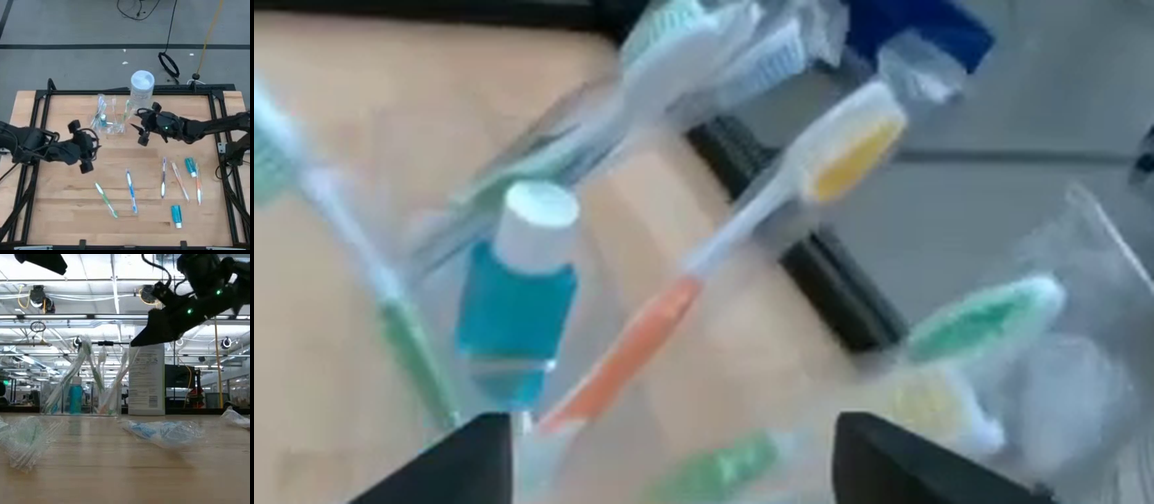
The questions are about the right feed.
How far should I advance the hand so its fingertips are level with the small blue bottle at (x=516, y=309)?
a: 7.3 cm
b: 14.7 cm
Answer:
b
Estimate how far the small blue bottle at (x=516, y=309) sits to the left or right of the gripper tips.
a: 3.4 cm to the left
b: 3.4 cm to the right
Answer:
a
